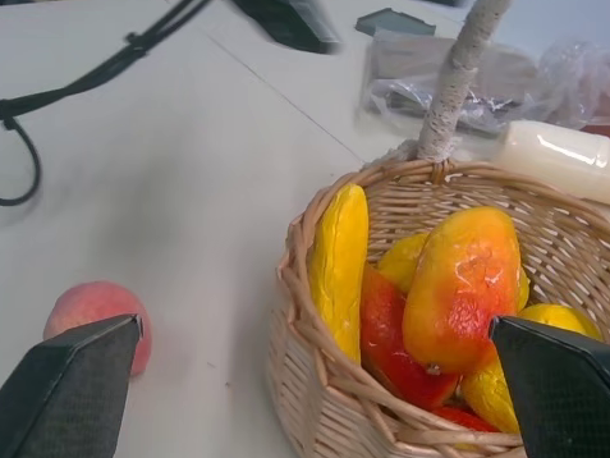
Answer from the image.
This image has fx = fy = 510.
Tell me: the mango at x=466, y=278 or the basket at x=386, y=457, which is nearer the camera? the basket
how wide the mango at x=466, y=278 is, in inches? 1.9 inches
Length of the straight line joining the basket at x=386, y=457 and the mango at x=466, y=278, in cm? 9.8 centimetres
